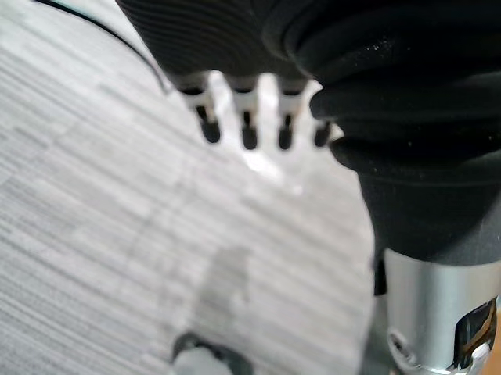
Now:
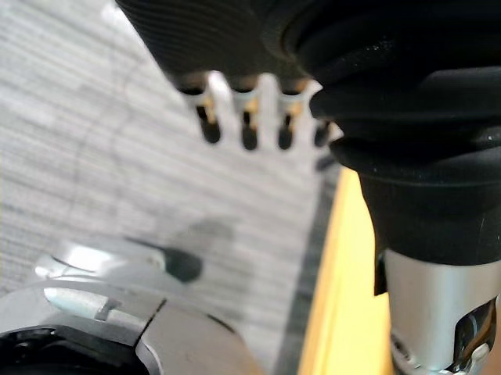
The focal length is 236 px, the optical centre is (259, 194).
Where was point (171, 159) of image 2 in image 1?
[237, 251]
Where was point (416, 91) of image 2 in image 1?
on the gripper
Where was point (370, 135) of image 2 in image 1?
on the gripper
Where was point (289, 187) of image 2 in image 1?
[345, 287]
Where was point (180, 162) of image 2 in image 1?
[244, 255]
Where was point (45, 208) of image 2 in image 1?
[126, 293]
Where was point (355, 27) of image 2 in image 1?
on the gripper
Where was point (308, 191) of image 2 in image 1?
[364, 292]
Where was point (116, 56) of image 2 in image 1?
[204, 158]
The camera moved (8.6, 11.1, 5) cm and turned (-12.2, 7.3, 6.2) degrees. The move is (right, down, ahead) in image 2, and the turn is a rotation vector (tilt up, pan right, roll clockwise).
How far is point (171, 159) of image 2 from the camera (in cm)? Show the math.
Same point in image 1: (237, 251)
Lens distortion: small
With the camera's turn undone = (237, 251) rotated by (12.2, -7.3, -6.2) degrees = (211, 204)
Parallax in y = 204 − 159 = 45 px
Pixels from centre = 204 − 194 = 10 px
Depth = (focal length × move down − pixels from centre × move ahead) ÷ parallax = (236 × 11.1 − 10 × 5) ÷ 45 = (2619.6 − 50) ÷ 45 = 2569.6 ÷ 45 = 57.1 cm
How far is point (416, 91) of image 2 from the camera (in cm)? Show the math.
Same point in image 1: it moves with the camera, so can't triangulate
Depth by eye ≈ 4.9 cm
